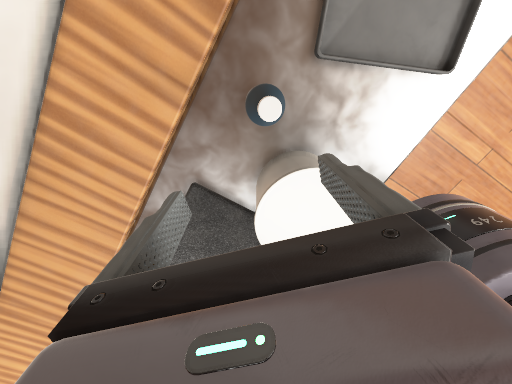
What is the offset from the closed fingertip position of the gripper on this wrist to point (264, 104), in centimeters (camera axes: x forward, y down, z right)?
(12.8, -11.6, 1.5)

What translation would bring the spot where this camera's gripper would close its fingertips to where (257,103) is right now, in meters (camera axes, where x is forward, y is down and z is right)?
(0.163, -0.131, 0.006)

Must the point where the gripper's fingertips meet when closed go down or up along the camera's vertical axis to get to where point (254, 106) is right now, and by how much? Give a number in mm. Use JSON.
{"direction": "up", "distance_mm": 130}

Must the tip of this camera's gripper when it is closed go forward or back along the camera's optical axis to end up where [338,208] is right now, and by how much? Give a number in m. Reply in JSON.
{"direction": "forward", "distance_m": 0.259}

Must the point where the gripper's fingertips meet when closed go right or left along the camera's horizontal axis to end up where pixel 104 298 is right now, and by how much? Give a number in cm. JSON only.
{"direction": "left", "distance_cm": 4.4}

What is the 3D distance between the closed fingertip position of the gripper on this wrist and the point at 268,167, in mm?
358

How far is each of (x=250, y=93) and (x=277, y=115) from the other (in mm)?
88

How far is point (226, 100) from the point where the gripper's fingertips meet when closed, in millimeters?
390

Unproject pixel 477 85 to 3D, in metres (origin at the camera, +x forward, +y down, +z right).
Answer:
(1.385, -0.647, 1.346)

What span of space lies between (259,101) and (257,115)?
0.035 m

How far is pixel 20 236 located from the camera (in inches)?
24.07

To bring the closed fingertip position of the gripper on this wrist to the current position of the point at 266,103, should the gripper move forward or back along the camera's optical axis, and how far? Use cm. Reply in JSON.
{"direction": "forward", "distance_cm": 12.8}

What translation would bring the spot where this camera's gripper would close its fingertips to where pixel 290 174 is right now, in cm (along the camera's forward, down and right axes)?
(22.4, -2.7, 6.5)

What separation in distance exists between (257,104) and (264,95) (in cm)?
1.7

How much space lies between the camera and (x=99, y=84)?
47.3cm

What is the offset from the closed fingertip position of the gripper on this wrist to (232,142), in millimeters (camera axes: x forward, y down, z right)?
(366, -115, -53)

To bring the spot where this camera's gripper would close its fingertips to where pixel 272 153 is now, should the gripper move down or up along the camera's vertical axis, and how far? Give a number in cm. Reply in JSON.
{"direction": "up", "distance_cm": 9.1}

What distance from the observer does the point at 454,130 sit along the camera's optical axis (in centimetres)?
149.2

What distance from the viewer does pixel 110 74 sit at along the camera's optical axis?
0.466m

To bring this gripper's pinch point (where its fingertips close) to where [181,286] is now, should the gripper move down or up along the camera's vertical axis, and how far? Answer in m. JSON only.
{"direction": "down", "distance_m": 0.033}
